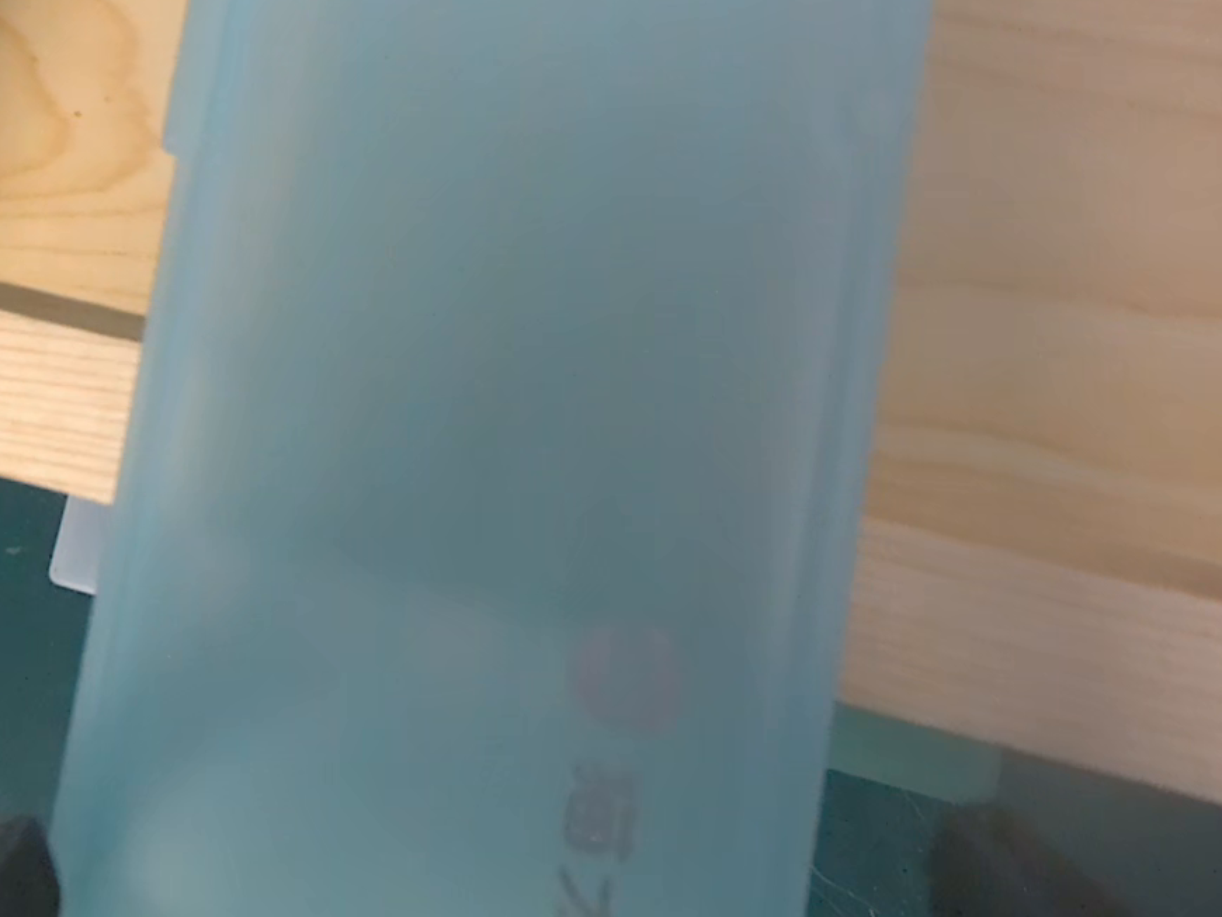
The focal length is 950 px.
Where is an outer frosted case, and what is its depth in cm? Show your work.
Location: (451, 722)
Endpoints: (151, 319), (869, 424)
Size in pixels = √((869 - 151)² + (424 - 319)²) = 726 px
Real size ≈ 7.7 cm
Distance = focal length × real size / size in pixels = 950 × 7.7 / 726 = 10.1 cm
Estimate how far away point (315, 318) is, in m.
0.10
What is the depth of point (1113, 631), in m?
0.10
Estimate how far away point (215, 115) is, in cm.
10.6
